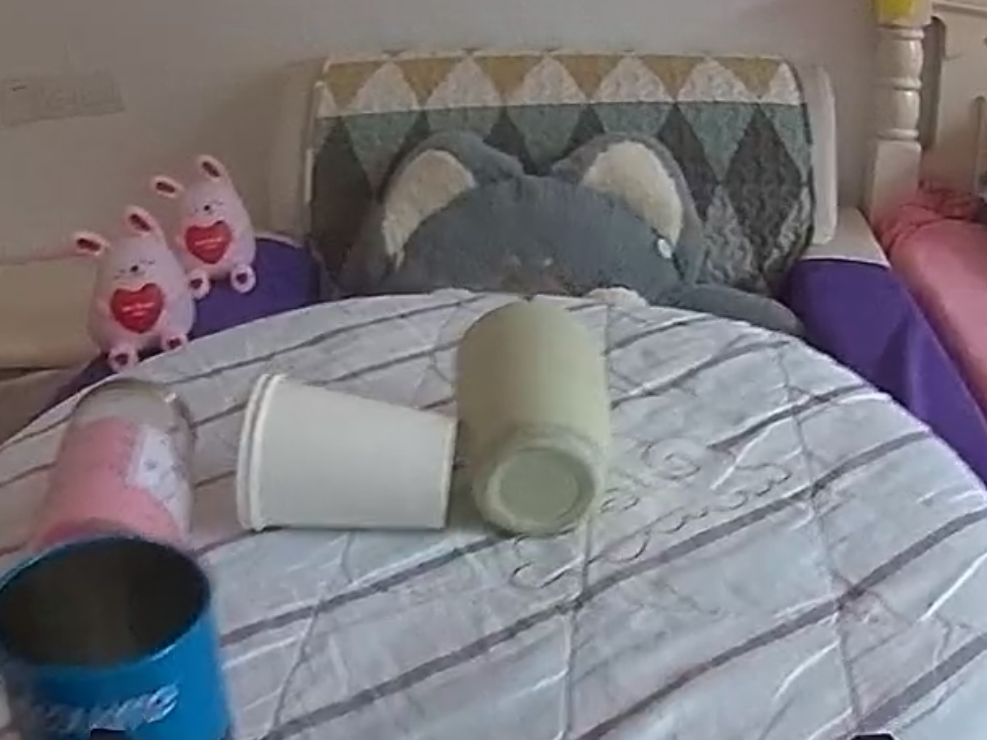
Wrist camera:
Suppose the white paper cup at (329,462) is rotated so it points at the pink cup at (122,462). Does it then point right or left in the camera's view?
Left.
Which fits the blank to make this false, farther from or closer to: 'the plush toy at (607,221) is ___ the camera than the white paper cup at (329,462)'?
Closer to.
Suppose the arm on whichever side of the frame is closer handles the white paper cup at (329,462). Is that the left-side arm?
Yes.
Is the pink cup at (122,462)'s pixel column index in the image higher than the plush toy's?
No.
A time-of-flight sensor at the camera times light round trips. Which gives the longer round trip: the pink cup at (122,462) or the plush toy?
The plush toy.
